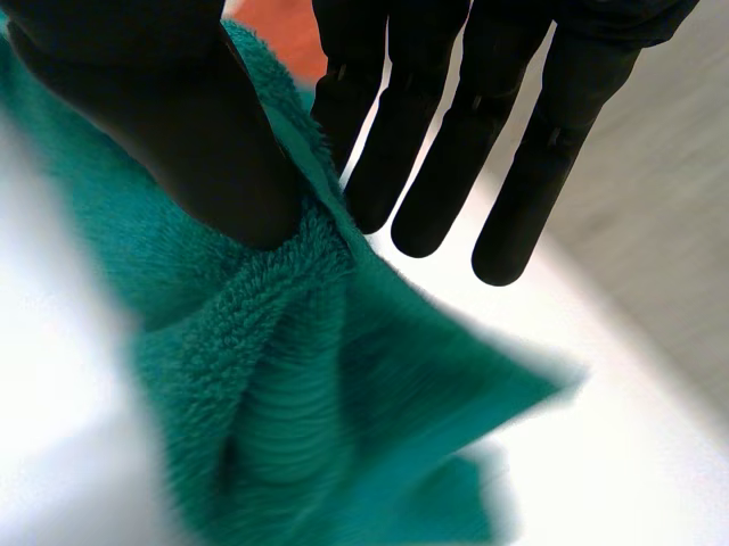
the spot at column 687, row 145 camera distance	516 millimeters
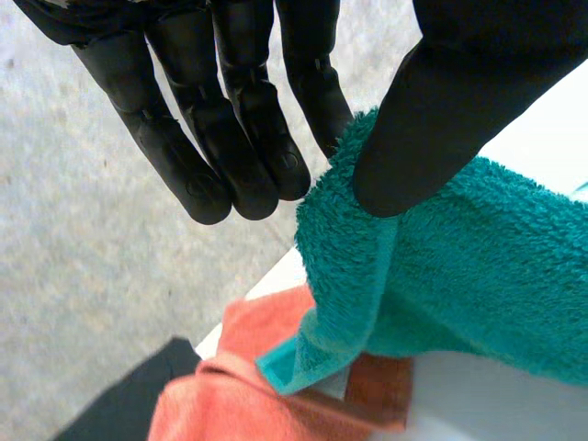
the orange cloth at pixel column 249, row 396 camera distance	278 millimeters
